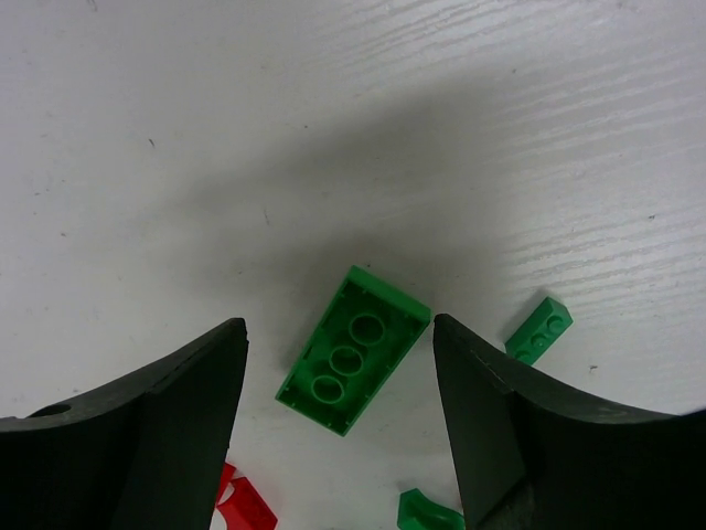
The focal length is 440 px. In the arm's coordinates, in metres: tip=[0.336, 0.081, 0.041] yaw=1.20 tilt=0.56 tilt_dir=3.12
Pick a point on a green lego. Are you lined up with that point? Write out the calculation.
Green lego: at (371, 325)
Where the gripper would land: (342, 320)
Offset right in the image ≈ 0.010 m
Offset up in the image ≈ -0.001 m
Image right, in the arm's axes = (cos(yaw), sin(yaw)) = (cos(1.20), sin(1.20)) = (0.362, 0.932)
Image up, in the arm's axes = (-sin(yaw), cos(yaw)) = (-0.932, 0.362)
Move = offset right × image right + offset up × image up = 0.010 × (0.362, 0.932) + (-0.001) × (-0.932, 0.362) = (0.005, 0.009) m
Goal = tip + move = (0.336, 0.081) + (0.005, 0.009) = (0.341, 0.090) m
Distance to move = √(0.005² + 0.009²) = 0.010 m
Lined up (within 0.02 m)? 0.010 < 0.02, so yes
